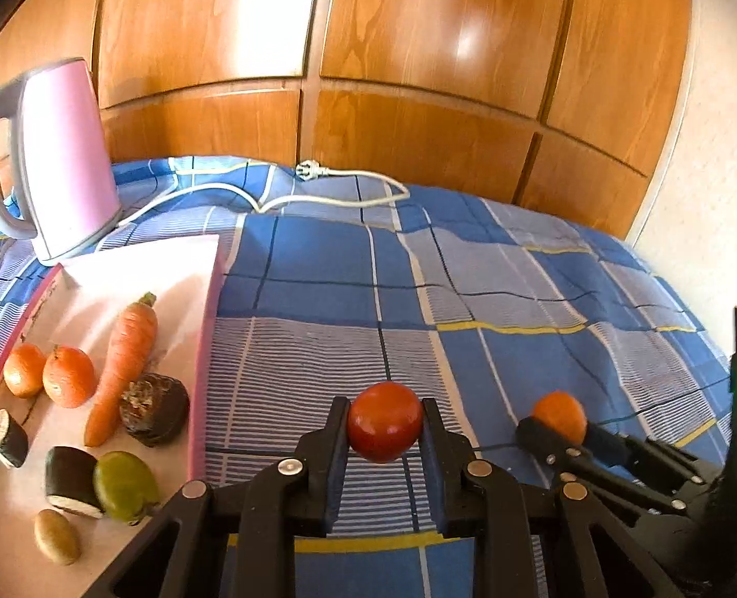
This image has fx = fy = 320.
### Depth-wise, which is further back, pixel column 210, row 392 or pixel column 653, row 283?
Pixel column 653, row 283

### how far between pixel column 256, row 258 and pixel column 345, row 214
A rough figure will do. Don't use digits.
Twelve centimetres

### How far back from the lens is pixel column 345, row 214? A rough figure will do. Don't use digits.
Thirty-five centimetres

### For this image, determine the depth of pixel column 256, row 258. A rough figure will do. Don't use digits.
Twenty-eight centimetres

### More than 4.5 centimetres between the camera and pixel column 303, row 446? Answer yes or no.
Yes

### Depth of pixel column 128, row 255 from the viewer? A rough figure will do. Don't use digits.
Twenty-two centimetres

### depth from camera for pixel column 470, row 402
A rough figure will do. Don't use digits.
Nineteen centimetres

